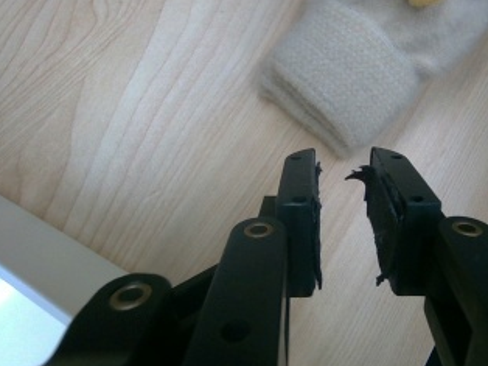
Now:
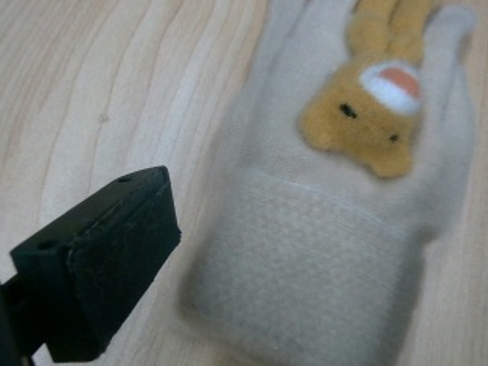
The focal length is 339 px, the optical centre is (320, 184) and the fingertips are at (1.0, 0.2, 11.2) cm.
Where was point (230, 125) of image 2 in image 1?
out of view
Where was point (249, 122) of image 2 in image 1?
out of view
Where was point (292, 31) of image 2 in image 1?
out of view
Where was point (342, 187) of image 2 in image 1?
[376, 21]
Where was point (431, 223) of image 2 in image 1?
[430, 65]
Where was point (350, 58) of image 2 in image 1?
out of view
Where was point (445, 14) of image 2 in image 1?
out of view
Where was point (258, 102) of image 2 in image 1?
out of view
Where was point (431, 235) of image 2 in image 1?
[428, 75]
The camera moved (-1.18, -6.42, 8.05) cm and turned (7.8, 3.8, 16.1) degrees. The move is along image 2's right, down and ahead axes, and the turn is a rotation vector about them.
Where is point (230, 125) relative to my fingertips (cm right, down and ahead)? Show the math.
In image 1: out of view, so can't triangulate
Estimated depth ≈ 15.2 cm
Right of the camera = (x - centre x) * depth / focal length = (230 - 320) * 15.2 / 339 = -4.0 cm
Down from the camera = (y - centre y) * depth / focal length = (125 - 184) * 15.2 / 339 = -2.6 cm
From the fingertips = (right, down, depth) - fingertips = (-4.0, -2.6, 15.2) - (1.0, 0.2, 11.2) = (-5.0, -2.8, 4.0) cm
If I closed now, would that point be between the fingertips? no
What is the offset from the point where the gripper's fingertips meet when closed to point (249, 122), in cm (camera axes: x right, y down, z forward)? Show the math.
In image 1: out of view, so can't triangulate
Estimated depth ≈ 11.9 cm
Right of the camera = (x - centre x) * depth / focal length = (249 - 320) * 11.9 / 339 = -2.5 cm
Down from the camera = (y - centre y) * depth / focal length = (122 - 184) * 11.9 / 339 = -2.2 cm
From the fingertips = (right, down, depth) - fingertips = (-2.5, -2.2, 11.9) - (1.0, 0.2, 11.2) = (-3.5, -2.4, 0.7) cm
If I closed now, would that point be between the fingertips? no
